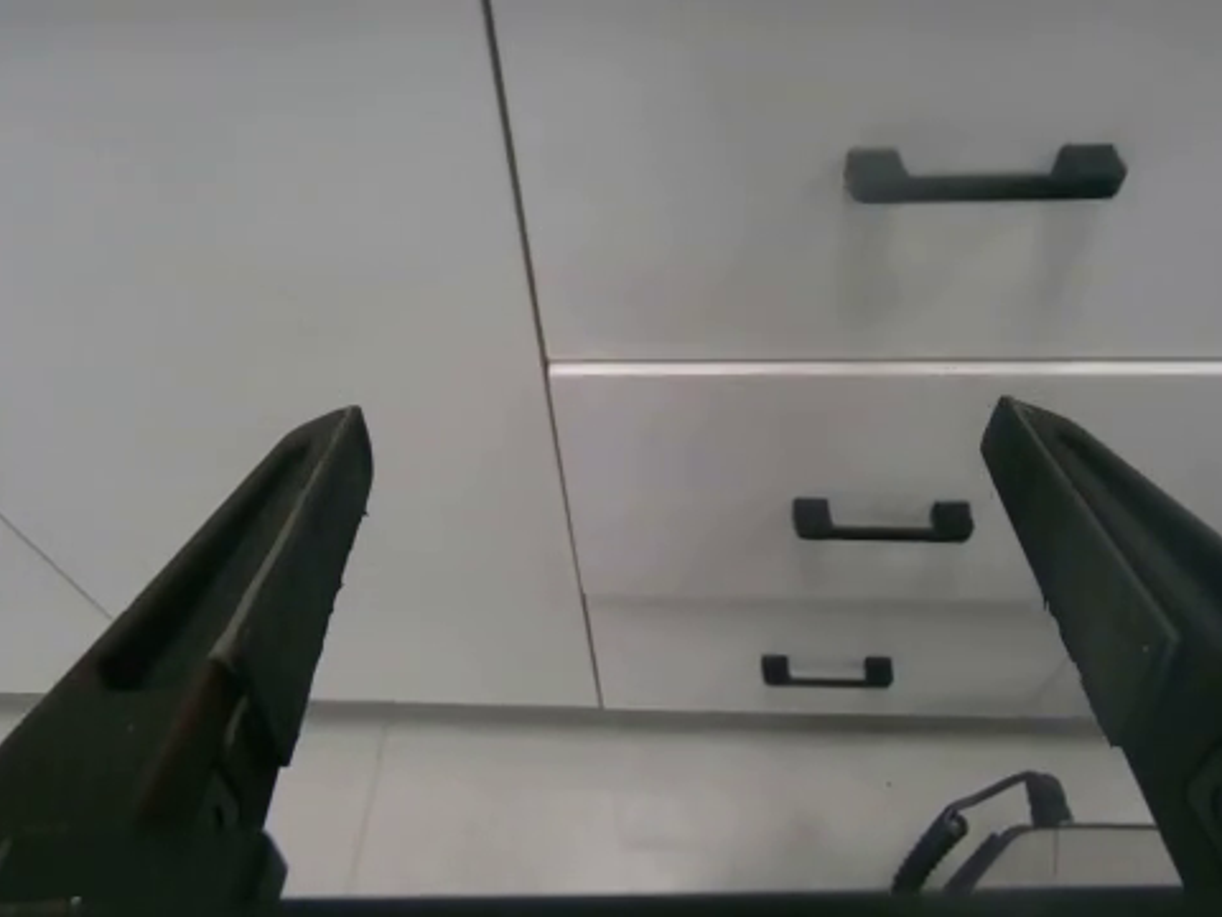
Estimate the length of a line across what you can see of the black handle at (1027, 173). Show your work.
Real span: about 11.0 cm
Opposite edges: (846, 176), (1126, 172)
Apparent span = sqrt((1126 - 846)^2 + (176 - 172)^2) = 280 px
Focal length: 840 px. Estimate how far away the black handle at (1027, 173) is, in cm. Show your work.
Distance = focal length * real span / apparent span = 840 * 11.0 / 280 = 33.0 cm
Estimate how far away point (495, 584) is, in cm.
59.9
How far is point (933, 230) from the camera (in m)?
0.37
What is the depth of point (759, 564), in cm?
56.2
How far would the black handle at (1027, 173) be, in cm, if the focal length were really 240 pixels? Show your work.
Distance = focal length * real span / apparent span = 240 * 11.0 / 280 = 9.4 cm
